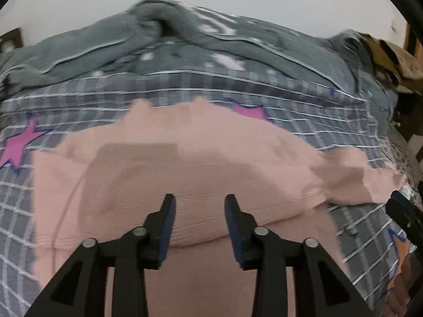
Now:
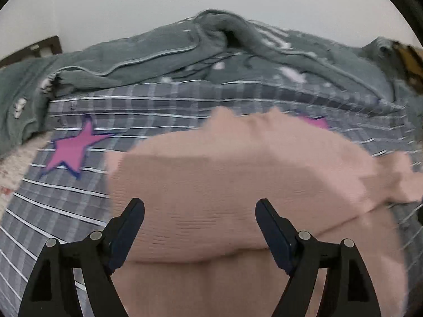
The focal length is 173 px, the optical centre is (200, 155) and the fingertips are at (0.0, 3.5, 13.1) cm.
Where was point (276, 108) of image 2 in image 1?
[203, 97]
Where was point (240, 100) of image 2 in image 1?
[166, 90]
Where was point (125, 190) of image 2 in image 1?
[45, 185]
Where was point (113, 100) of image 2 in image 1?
[49, 98]
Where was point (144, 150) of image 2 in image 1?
[63, 147]
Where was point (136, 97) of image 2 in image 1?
[68, 94]
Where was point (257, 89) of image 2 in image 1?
[184, 78]
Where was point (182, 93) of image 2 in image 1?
[107, 86]
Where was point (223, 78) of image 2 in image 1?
[149, 69]
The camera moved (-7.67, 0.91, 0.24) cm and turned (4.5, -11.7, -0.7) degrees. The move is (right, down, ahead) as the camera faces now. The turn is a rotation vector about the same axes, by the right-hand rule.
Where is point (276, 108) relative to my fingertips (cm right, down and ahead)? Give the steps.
Match in image 1: (203, 97)
Lens distortion: too large to triangulate
Estimated depth ≈ 29.5 cm
Right of the camera ≈ 14.4 cm
Down from the camera ≈ -9.0 cm
From the fingertips = (right, down, depth) - fingertips = (14.4, -9.0, 29.5) - (0.0, 3.5, 13.1) = (14.4, -12.5, 16.4) cm
If I closed now, would that point be between the fingertips? no
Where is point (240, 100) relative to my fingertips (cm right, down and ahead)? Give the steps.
Match in image 1: (166, 90)
Lens distortion: too large to triangulate
Estimated depth ≈ 31.8 cm
Right of the camera ≈ 8.0 cm
Down from the camera ≈ -10.8 cm
From the fingertips = (right, down, depth) - fingertips = (8.0, -10.8, 31.8) - (0.0, 3.5, 13.1) = (8.0, -14.3, 18.7) cm
If I closed now, would that point be between the fingertips? no
